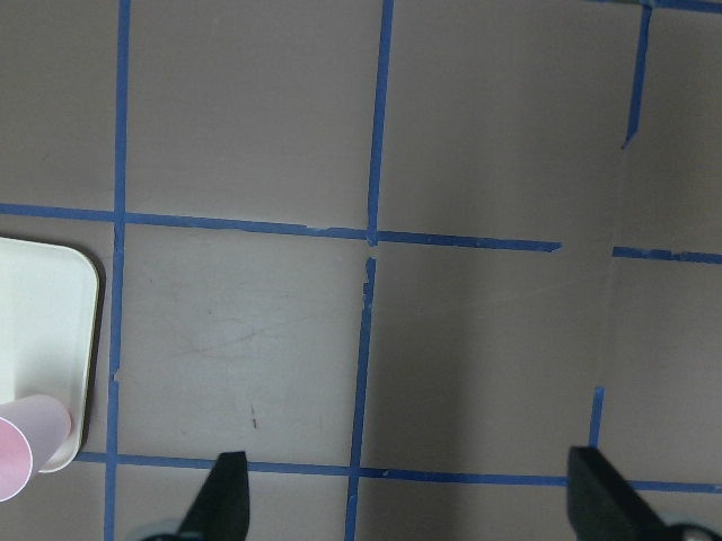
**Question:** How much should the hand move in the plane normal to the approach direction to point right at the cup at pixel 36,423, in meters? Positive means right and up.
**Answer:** -0.301, -0.107

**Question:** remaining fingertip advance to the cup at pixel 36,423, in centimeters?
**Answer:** 28.3

